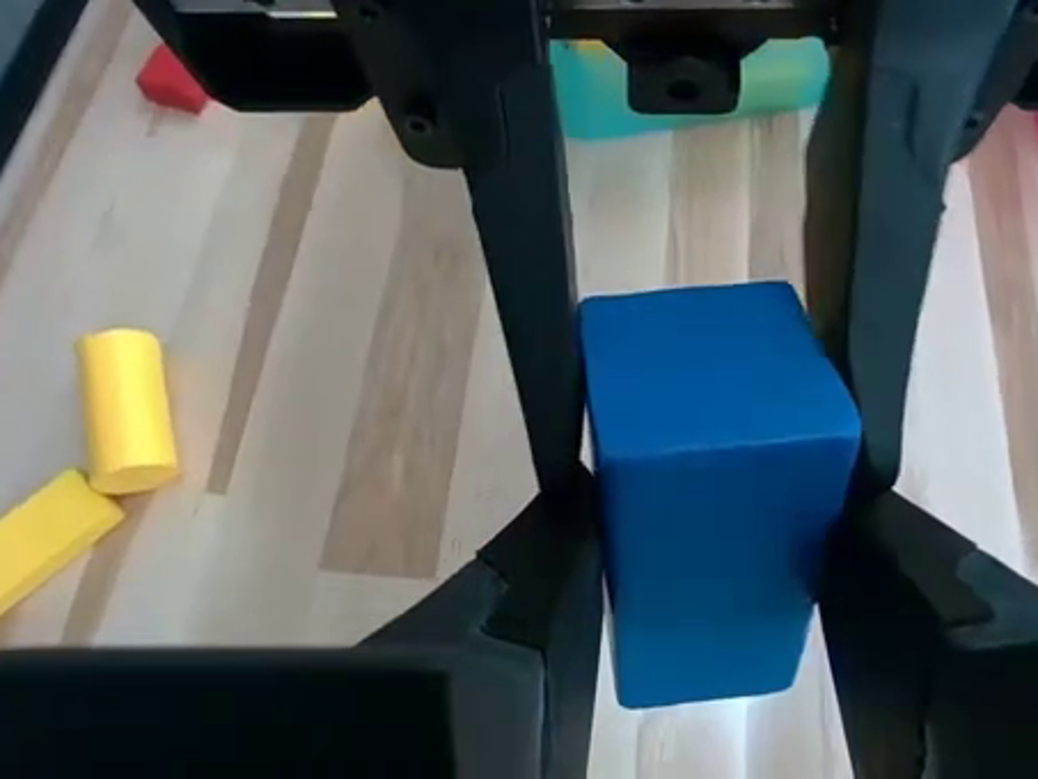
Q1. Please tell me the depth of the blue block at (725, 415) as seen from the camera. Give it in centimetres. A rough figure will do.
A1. 8 cm from the camera.

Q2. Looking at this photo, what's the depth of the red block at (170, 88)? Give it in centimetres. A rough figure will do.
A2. About 36 cm from the camera.

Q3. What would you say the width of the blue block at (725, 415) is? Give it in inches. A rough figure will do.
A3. 1 in wide.

